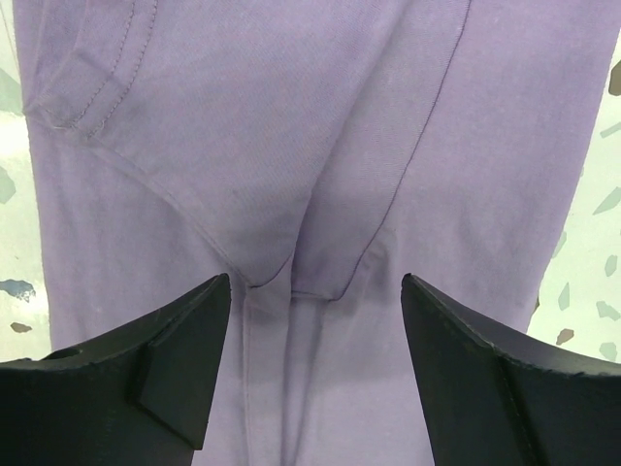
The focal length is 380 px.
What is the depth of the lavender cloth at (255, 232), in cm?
17.3
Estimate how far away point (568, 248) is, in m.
0.191
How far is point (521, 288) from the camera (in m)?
0.193
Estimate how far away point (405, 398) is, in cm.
20.2
